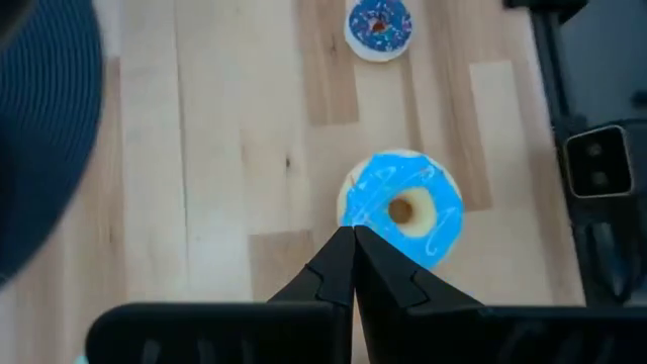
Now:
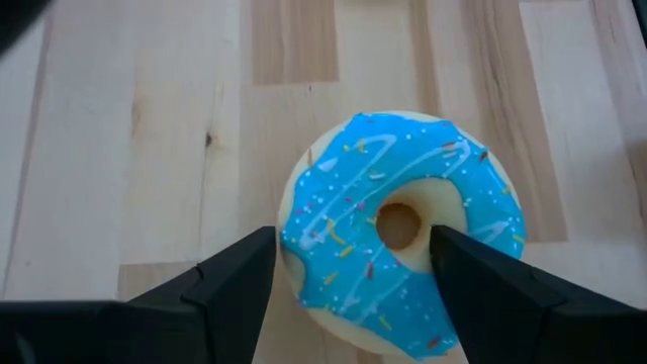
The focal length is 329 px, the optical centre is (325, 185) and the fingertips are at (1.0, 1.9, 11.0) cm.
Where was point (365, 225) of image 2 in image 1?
[384, 214]
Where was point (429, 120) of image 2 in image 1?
[412, 156]
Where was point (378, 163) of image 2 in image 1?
[387, 182]
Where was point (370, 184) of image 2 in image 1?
[384, 193]
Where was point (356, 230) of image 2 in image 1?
[380, 217]
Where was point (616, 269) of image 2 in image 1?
[518, 225]
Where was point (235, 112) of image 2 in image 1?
[301, 144]
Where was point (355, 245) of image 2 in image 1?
[379, 221]
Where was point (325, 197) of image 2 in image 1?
[362, 202]
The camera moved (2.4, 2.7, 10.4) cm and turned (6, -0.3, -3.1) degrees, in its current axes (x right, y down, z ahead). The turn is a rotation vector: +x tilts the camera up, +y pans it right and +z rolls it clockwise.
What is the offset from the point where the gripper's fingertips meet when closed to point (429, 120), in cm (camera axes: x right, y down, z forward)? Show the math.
In image 1: (412, 156)
Lens distortion: small
Without the rotation = (412, 156) rotated by (-6, 0.3, 3.1) degrees = (414, 195)
Disparity in y = 195 - 120 = 75 px
Pixels from centre = 195 - 185 = 10 px
Depth = (focal length × move down - pixels from centre × move ahead) / disparity = (329 × 2.7 - 10 × 10.4) / 75 = (888.3 - 104) / 75 = 784.3 / 75 = 10.5 cm
Right of the camera = (x - centre x) × depth / focal length = (429 - 325) × 10.5 / 329 = 3.3 cm
Down from the camera = (y - centre y) × depth / focal length = (120 - 185) × 10.5 / 329 = -2.1 cm
From the fingertips = (right, down, depth) - fingertips = (3.3, -2.1, 10.5) - (1.0, 1.9, 11.0) = (2.3, -4.0, -0.5) cm
Between the fingers? no
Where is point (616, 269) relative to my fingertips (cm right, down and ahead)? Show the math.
In image 1: (518, 225)
Lens distortion: small
Without the rotation = (518, 225) rotated by (-6, 0.3, 3.1) degrees = (521, 271)
Disparity in x = 521 - 616 = -95 px
Pixels from centre = 521 - 325 = 196 px
Depth = (focal length × move right - pixels from centre × move ahead) / disparity = (329 × 2.4 - 196 × 10.4) / (-95) = (789.6 - 2038.4) / (-95) = -1248.8 / (-95) = 13.1 cm
Right of the camera = (x - centre x) × depth / focal length = (616 - 325) × 13.1 / 329 = 11.6 cm
Down from the camera = (y - centre y) × depth / focal length = (269 - 185) × 13.1 / 329 = 3.3 cm
From the fingertips = (right, down, depth) - fingertips = (11.6, 3.3, 13.1) - (1.0, 1.9, 11.0) = (10.6, 1.4, 2.1) cm
Between the fingers? no
